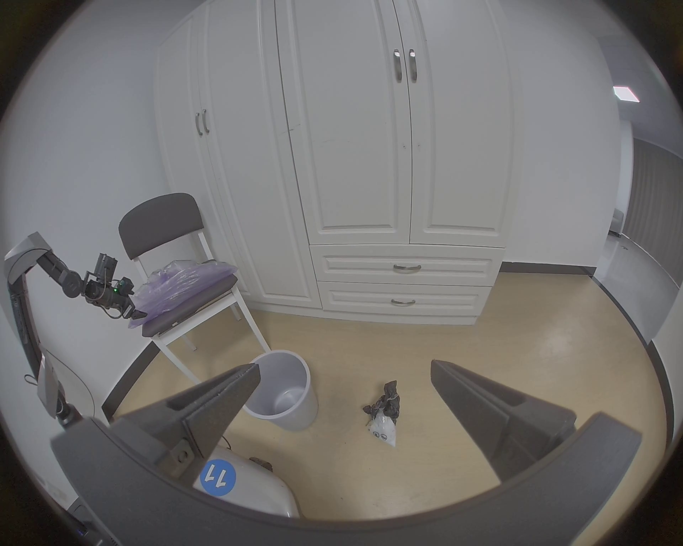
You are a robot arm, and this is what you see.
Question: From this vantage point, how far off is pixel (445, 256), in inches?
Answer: Around 25.8 inches

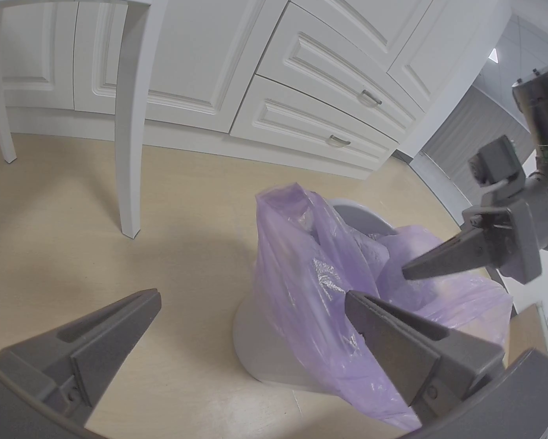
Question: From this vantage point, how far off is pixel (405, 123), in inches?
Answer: Around 29.2 inches

